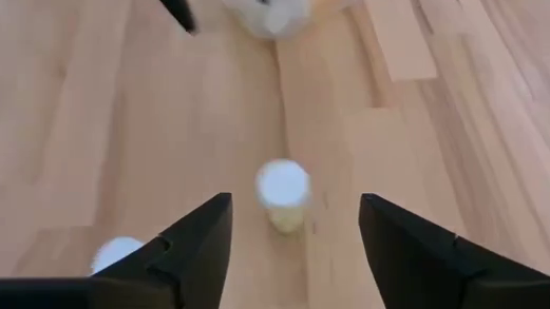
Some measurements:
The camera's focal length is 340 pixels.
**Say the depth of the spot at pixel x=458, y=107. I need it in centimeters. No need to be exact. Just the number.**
27

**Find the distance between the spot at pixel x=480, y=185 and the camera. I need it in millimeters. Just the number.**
244

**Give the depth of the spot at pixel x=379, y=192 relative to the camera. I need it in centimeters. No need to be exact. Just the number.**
24

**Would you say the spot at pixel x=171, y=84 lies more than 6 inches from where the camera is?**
yes

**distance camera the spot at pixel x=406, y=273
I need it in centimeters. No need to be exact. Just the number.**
8

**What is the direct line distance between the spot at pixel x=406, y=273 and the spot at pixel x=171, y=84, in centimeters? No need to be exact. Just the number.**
25

